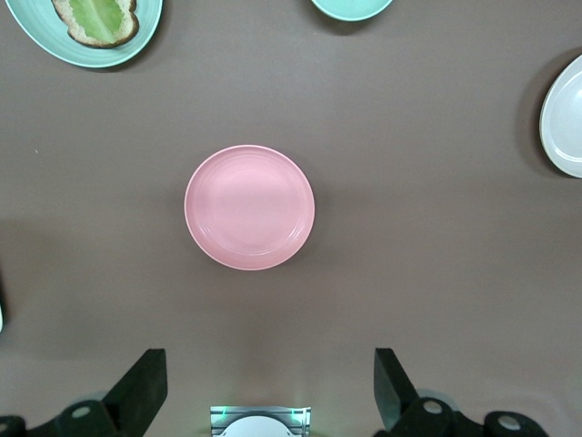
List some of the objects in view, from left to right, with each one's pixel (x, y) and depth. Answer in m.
- turquoise plate: [39, 19]; 0.471 m
- bread slice: [99, 35]; 0.466 m
- pink plate: [247, 207]; 0.564 m
- white plate: [561, 113]; 0.535 m

